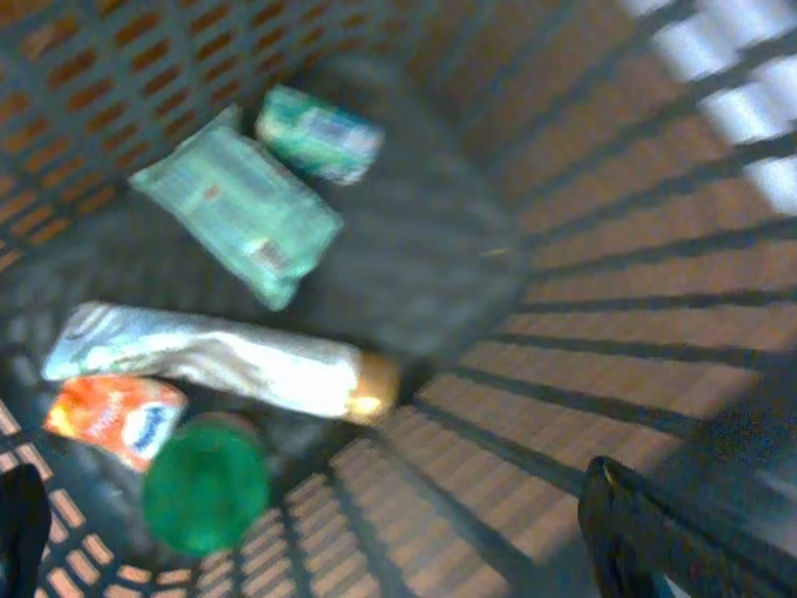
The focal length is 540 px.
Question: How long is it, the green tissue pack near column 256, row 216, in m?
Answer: Roughly 0.120 m

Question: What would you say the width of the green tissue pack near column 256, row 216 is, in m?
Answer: Roughly 0.072 m

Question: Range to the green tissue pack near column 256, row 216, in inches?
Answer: Roughly 13.8 in

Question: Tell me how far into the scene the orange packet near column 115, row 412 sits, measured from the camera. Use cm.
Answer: Roughly 33.9 cm

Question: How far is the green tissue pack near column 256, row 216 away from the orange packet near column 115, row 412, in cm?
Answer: Roughly 15.3 cm

